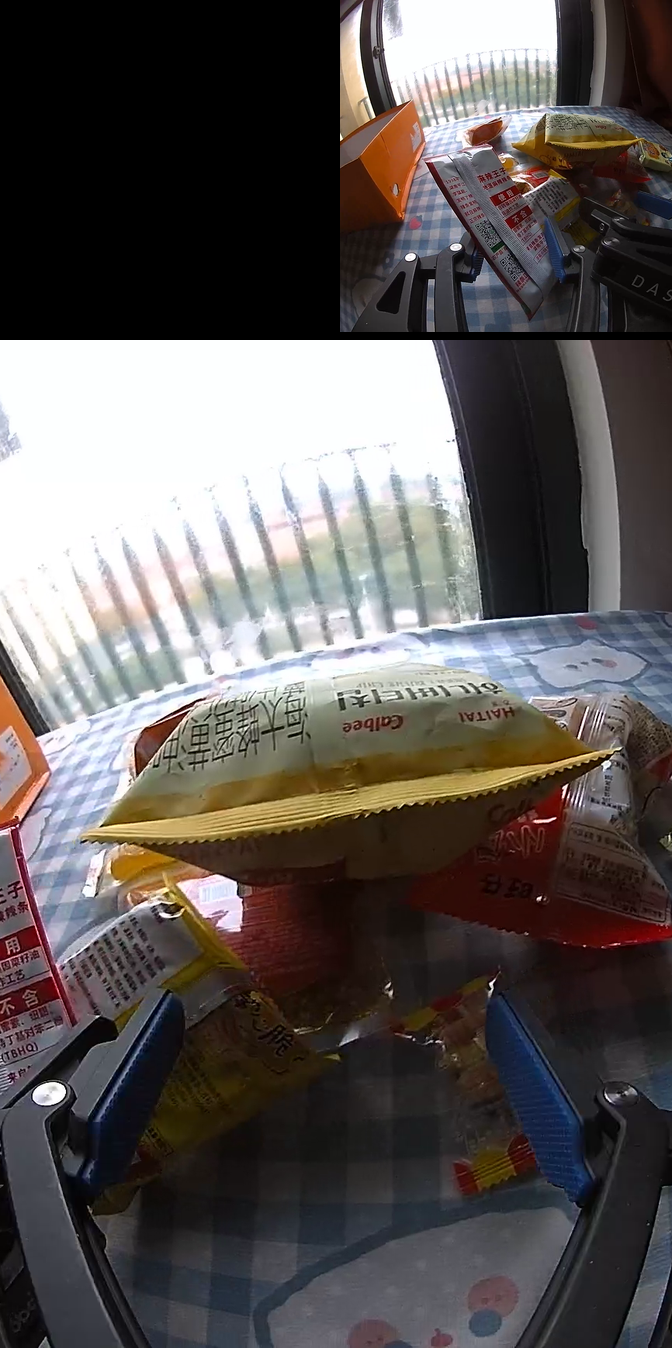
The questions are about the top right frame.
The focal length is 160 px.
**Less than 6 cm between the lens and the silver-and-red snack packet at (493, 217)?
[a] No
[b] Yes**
[a] No

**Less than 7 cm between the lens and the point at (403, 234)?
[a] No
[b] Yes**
[a] No

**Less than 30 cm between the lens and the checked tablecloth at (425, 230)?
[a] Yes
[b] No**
[a] Yes

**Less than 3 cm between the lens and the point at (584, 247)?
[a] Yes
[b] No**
[b] No

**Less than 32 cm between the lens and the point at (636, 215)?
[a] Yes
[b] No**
[a] Yes

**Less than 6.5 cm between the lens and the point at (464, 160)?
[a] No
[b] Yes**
[a] No

